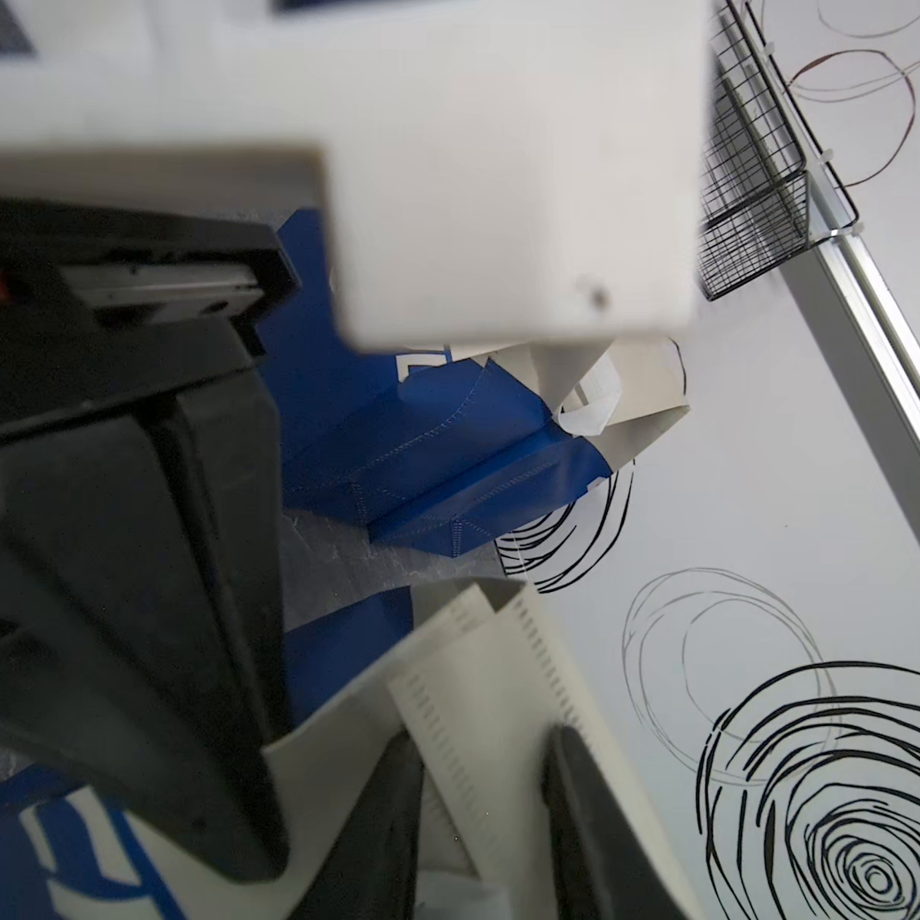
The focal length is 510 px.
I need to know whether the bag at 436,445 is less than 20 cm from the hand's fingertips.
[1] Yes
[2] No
2
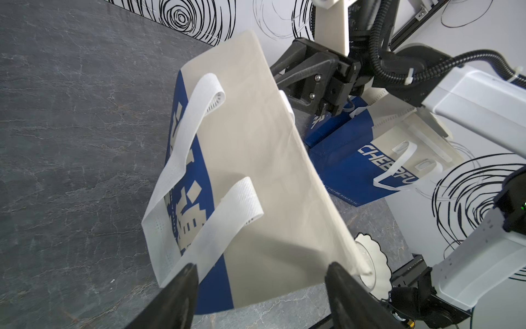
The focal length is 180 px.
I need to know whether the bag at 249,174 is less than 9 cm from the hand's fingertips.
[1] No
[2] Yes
2
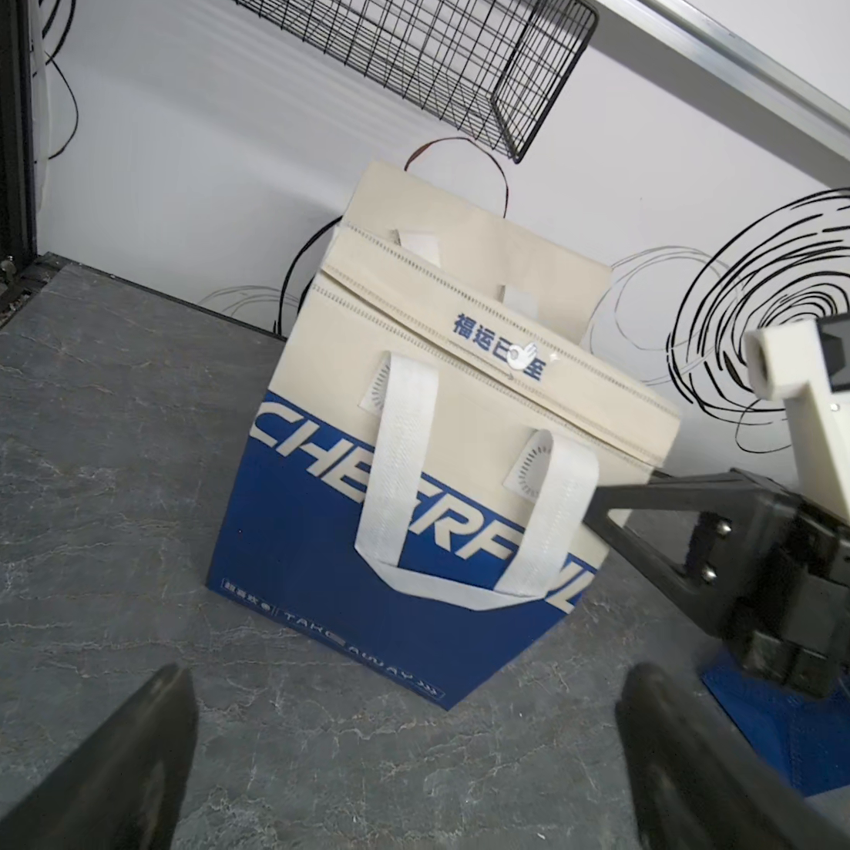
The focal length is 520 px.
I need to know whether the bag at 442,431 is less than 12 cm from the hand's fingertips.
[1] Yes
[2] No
2
